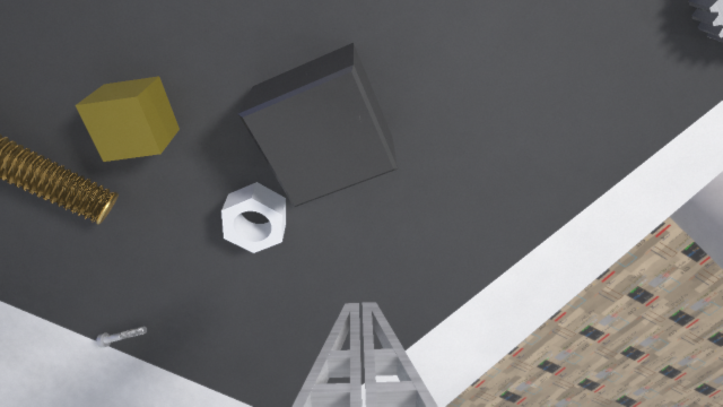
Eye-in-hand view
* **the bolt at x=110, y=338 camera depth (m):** 0.251
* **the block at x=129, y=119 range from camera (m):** 0.164
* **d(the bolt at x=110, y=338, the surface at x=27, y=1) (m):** 0.170
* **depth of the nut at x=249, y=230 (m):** 0.212
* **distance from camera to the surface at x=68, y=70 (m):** 0.177
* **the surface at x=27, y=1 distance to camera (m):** 0.163
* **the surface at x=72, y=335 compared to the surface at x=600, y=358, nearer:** surface at x=72, y=335
